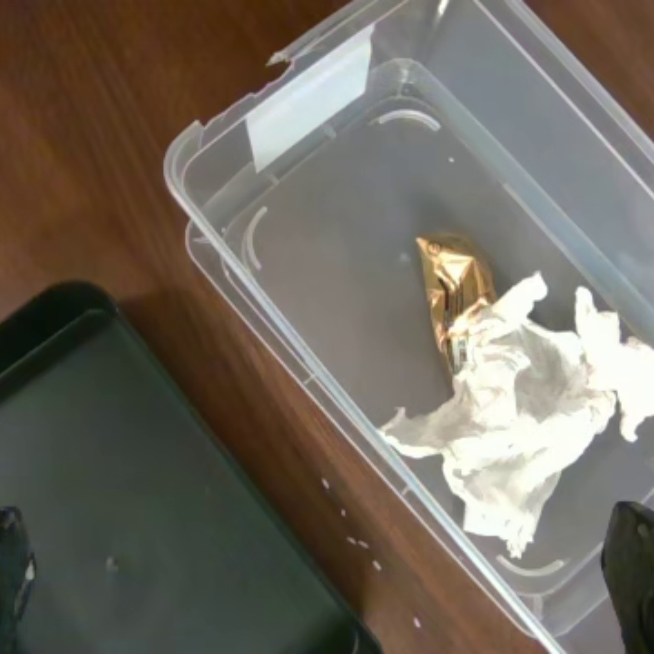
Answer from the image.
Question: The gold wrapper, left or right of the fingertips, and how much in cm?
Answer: right: 7.5 cm

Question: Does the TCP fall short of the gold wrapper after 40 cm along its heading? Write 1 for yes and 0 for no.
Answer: 0

